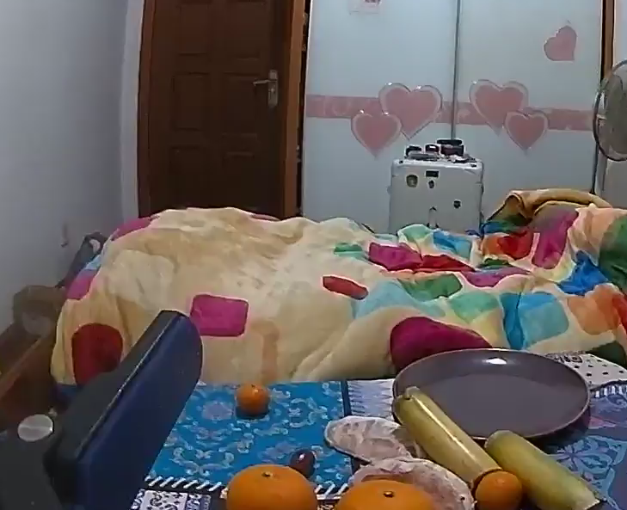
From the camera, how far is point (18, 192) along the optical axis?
1.75 meters

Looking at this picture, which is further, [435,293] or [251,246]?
[251,246]

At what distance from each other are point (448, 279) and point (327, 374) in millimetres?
372

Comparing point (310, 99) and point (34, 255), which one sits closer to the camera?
point (34, 255)

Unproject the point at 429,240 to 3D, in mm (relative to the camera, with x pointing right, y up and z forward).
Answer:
(293, 36, 1319)

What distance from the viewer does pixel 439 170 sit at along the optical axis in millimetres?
1976

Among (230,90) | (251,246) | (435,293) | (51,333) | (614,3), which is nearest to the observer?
(51,333)

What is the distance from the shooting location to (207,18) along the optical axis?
2.71m

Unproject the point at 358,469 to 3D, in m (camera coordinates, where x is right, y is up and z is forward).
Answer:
(0.030, -0.182, 0.423)

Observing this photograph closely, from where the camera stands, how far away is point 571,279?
99.6 centimetres

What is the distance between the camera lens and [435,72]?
7.298ft

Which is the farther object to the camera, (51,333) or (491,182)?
(491,182)

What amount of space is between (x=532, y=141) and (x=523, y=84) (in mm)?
274

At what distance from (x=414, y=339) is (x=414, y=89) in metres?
1.78

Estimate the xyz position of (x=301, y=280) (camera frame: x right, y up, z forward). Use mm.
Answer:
(-21, -44, 912)

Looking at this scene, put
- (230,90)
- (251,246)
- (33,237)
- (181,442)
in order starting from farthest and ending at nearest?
(230,90)
(33,237)
(251,246)
(181,442)

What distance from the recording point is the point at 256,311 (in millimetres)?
818

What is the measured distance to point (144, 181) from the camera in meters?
2.96

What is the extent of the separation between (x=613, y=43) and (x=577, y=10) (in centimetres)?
25.2

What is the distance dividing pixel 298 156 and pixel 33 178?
45.40 inches

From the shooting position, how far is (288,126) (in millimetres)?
2254

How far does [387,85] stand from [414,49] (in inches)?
8.08

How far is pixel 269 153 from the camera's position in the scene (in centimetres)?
289.8
